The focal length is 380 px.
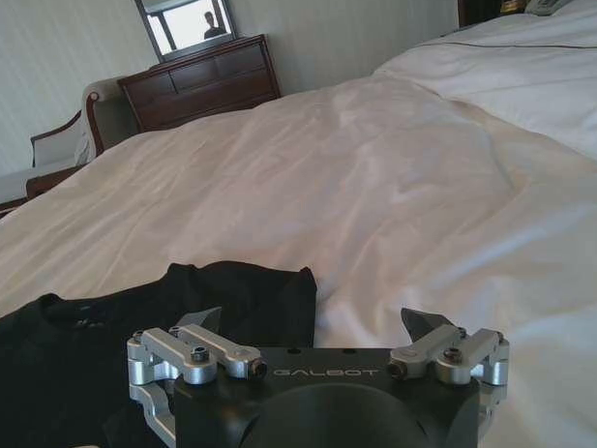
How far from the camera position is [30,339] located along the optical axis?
1.282 feet

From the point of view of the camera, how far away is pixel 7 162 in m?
3.537

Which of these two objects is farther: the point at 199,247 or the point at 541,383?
the point at 199,247

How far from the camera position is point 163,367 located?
0.503ft

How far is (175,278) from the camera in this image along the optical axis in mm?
421

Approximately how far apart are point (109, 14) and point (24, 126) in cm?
131.0

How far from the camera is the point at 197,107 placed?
292.8cm

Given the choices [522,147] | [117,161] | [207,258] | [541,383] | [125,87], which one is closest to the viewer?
[541,383]

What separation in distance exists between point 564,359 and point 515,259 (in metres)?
0.094

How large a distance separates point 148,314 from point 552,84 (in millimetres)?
596

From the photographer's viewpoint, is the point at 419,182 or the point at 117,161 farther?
the point at 117,161

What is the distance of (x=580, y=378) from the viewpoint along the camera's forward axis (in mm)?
226

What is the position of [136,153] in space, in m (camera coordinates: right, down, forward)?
(-0.549, -0.240, 1.282)

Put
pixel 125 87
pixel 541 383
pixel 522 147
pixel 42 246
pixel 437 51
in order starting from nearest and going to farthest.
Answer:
pixel 541 383 < pixel 522 147 < pixel 42 246 < pixel 437 51 < pixel 125 87

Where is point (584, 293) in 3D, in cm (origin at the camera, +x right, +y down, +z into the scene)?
(20.4, 5.0, 26.9)

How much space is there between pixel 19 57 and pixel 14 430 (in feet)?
12.741

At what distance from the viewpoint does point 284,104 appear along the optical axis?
1286mm

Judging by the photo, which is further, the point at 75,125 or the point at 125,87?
the point at 75,125

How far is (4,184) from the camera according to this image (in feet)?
10.258

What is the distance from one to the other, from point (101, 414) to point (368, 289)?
0.809 feet

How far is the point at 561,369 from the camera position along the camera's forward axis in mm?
234

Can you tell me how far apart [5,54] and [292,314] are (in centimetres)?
401.2

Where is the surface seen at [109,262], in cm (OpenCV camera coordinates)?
(-26.6, 5.5, 53.0)
